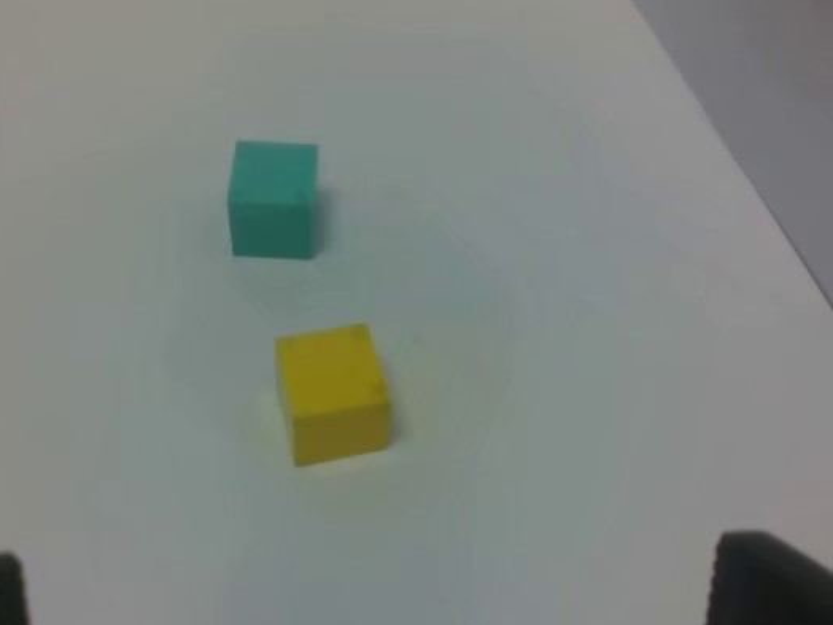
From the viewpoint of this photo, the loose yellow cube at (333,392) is 396 mm away.
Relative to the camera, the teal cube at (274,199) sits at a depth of 470 mm.
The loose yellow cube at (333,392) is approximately 43 mm in width.
